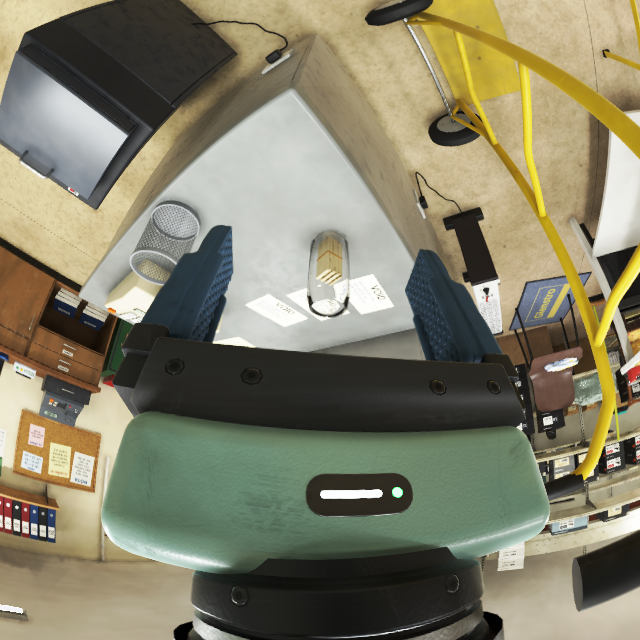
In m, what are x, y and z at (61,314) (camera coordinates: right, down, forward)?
(-2.432, -0.052, 2.061)

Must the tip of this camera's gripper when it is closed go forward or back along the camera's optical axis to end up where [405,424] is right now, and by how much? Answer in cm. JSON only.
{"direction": "back", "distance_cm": 9.2}

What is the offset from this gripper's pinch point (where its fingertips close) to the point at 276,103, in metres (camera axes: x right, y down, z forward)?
(-0.049, -0.197, 0.105)

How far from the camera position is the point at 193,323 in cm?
8.8

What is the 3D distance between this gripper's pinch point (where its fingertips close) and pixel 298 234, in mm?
310

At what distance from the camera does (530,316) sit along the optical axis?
2.074 m

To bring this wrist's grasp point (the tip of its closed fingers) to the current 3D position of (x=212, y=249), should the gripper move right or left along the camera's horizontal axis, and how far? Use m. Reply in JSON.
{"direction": "left", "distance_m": 0.048}

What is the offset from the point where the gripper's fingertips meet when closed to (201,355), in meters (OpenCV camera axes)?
(-0.030, 0.040, -0.086)

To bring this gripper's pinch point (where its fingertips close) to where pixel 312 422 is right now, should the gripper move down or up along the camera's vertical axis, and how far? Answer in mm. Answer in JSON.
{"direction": "down", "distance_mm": 52}

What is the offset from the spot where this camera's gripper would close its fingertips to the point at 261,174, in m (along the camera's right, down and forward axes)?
(-0.077, -0.153, 0.192)

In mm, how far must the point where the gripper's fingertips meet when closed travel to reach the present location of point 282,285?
426

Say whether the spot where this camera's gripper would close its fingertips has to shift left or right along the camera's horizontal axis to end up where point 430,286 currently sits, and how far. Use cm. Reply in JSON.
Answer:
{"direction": "right", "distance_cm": 4.6}

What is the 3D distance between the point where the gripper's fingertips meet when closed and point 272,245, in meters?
0.337

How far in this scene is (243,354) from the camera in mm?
66

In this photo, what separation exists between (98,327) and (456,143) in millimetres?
2843

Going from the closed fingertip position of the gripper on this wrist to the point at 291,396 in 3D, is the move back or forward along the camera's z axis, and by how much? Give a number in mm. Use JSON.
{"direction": "back", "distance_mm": 91}

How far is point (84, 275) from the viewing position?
5.840ft

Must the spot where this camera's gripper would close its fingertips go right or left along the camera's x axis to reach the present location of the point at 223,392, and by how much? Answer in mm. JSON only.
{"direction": "left", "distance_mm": 22}

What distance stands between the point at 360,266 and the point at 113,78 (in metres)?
0.579

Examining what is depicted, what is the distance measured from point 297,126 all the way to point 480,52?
2.940 ft
